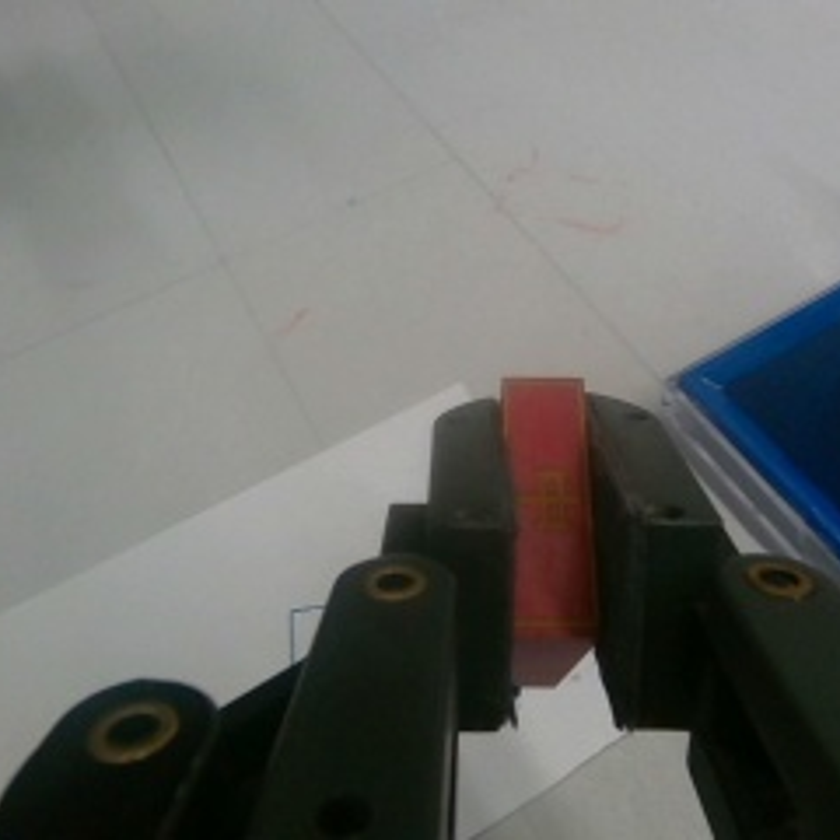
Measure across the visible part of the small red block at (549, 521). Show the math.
True size ≈ 4.2 cm
Edges: (543, 381), (557, 682)
Apparent size = sqrt((557 - 543)^2 + (682 - 381)^2) = 301 px
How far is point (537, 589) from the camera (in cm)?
9.0
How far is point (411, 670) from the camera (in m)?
0.061
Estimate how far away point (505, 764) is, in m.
0.164
